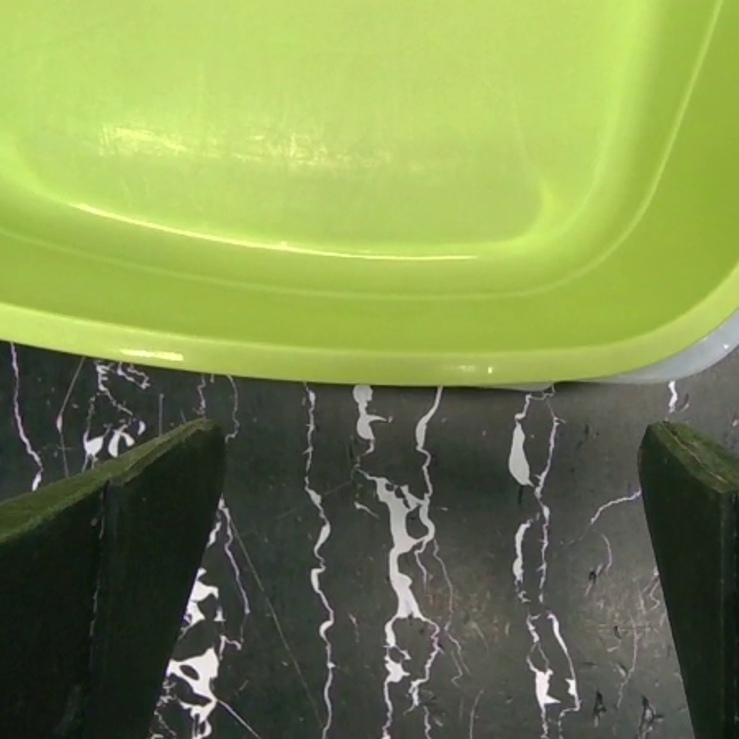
Is the lime green tub near 317,166 positioned to the left or right of the gripper in this frame?
=> Left
Camera distance of the lime green tub near 317,166?
=> 9.4 inches
